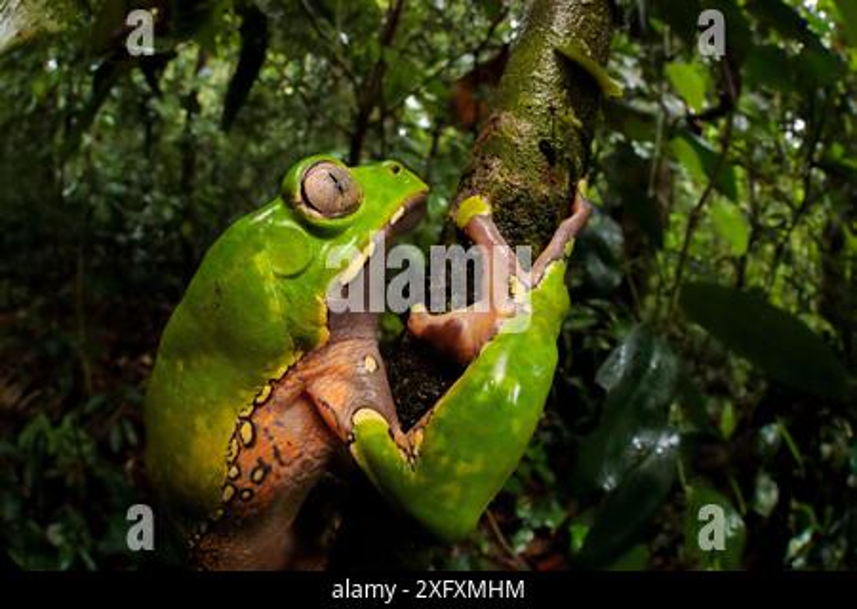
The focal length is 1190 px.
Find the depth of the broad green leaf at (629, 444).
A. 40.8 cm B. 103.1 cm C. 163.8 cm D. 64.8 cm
D
